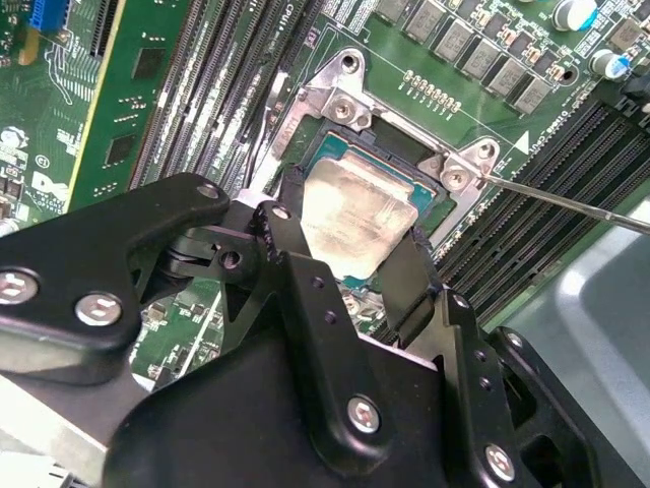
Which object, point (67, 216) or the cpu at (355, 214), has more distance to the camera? cpu at (355, 214)
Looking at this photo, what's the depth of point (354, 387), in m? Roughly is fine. 0.07
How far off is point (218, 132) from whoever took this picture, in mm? 140
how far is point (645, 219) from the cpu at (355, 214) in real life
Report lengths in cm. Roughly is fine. 11
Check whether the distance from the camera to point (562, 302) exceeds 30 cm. Nope.
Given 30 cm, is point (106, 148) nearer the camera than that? Yep.
